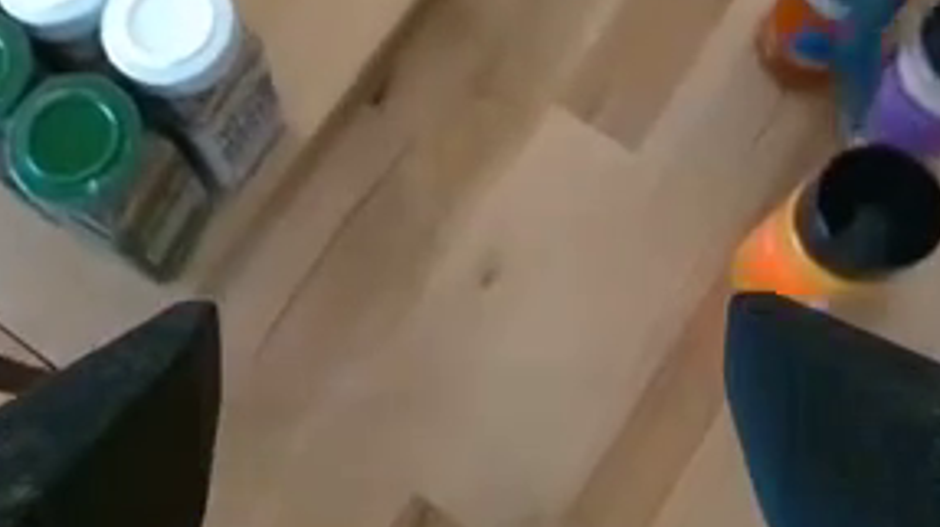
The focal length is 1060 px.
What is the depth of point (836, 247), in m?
0.360
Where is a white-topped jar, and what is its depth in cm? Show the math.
Pixel: (178, 40)
Endpoints: (157, 103), (247, 26)
Size in the image = sqrt((247 - 157)^2 + (103 - 26)^2) = 118 px
Real size ≈ 3.9 cm
Depth = focal length * real size / size in the image = 1060 * 3.9 / 118 = 35.0 cm
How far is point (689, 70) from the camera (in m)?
0.499
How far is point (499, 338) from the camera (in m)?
0.462
